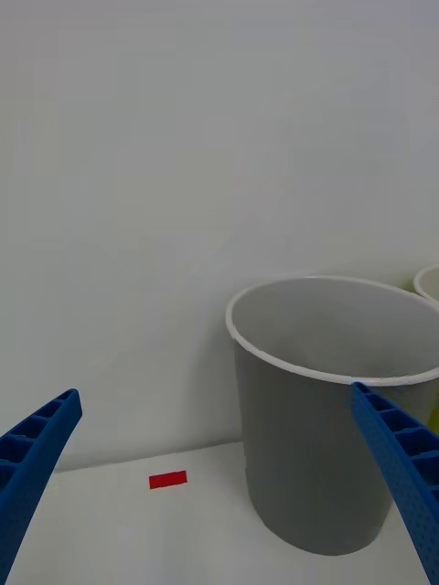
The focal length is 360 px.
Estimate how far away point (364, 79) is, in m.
0.367
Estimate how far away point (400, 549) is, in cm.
35.9
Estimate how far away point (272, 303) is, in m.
0.416
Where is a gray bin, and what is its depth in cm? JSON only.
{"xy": [320, 449], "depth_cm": 28.9}
